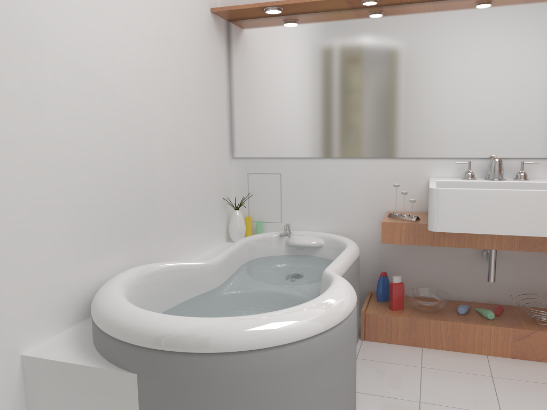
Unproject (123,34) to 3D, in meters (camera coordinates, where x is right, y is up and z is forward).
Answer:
(-0.65, 0.74, 2.05)

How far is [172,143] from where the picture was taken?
2467mm

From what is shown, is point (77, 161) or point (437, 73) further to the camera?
point (437, 73)

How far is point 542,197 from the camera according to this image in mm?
2183

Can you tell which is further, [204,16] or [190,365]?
[204,16]

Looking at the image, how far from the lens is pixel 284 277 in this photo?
2566mm

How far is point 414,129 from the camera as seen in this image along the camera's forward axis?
9.26ft

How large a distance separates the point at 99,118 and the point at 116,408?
1102 millimetres

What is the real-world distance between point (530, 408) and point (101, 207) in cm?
203

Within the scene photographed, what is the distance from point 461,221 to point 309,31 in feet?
4.86

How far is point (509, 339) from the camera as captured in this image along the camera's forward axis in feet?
8.21

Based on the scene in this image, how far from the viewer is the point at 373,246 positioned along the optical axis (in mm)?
3019

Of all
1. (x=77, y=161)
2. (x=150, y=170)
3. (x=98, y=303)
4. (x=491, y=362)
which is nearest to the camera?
(x=98, y=303)

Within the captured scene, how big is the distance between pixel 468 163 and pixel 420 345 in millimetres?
1065

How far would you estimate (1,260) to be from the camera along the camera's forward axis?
1500 millimetres

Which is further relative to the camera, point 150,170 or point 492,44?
point 492,44

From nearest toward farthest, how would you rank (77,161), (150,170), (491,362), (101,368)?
(101,368) < (77,161) < (150,170) < (491,362)

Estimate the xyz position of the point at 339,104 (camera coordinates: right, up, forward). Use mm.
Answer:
(409, 622, 2940)

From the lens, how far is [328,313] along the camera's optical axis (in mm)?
1537

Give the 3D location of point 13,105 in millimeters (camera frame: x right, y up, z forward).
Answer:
(-837, 321, 1525)

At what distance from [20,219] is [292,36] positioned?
2.03 metres

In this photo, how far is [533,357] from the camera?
248 cm

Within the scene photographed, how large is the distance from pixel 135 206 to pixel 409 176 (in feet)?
5.37
